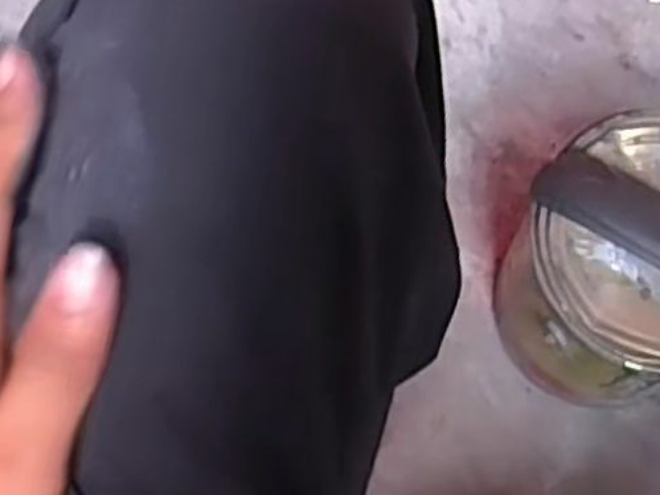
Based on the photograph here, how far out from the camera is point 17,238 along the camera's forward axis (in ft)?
1.026

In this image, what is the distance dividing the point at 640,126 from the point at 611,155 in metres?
0.027

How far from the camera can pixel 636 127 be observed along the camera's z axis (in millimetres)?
612

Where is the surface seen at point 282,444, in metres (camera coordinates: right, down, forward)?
(-0.013, 0.061, 0.325)

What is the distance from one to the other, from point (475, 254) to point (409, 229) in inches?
18.42

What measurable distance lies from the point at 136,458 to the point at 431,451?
47.2cm

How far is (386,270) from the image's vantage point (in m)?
0.344

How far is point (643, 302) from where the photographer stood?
589 millimetres

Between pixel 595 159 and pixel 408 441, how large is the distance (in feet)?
0.899

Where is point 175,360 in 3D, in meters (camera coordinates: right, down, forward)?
(-0.043, 0.033, 0.310)

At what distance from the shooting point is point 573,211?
1.956 ft

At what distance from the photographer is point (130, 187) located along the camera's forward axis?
297mm

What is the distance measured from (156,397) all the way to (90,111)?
0.085 m

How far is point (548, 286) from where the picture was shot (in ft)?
1.933

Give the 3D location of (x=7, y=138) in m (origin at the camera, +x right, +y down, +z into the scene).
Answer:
(-0.090, -0.032, 0.305)

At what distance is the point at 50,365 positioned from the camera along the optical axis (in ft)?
0.918

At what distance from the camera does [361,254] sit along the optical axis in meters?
0.327
